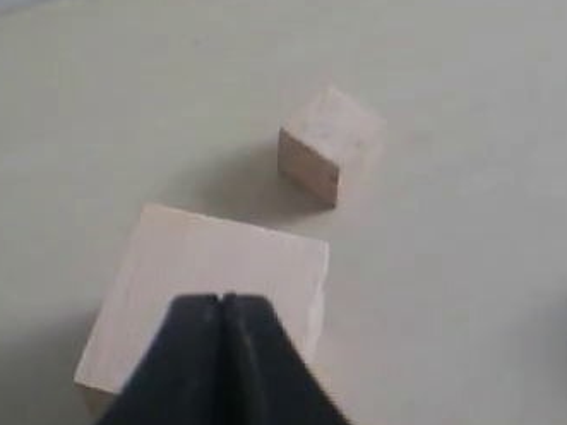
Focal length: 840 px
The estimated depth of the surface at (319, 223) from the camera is 44 centimeters.
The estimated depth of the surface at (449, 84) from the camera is 49 centimeters.
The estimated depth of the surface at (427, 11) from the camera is 53 centimeters.
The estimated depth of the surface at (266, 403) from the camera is 9 centimeters.
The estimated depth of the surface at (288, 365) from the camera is 10 centimeters.
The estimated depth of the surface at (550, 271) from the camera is 43 centimeters.
